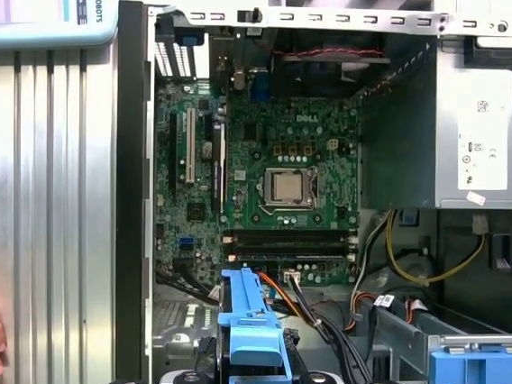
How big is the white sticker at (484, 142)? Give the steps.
Actual size ~ 8.9 cm
Endpoints: (484, 83), (484, 189)
Apparent size = 189 - 83 = 106 px
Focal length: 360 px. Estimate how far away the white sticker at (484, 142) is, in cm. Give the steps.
Distance from the camera = focal length * actual size / apparent size = 360 * 8.9 / 106 = 30.2 cm
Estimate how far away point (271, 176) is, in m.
0.423
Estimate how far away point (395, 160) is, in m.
0.362
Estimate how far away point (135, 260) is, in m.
0.269
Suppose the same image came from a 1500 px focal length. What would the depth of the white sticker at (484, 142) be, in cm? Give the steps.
Distance from the camera = focal length * actual size / apparent size = 1500 * 8.9 / 106 = 125.9 cm
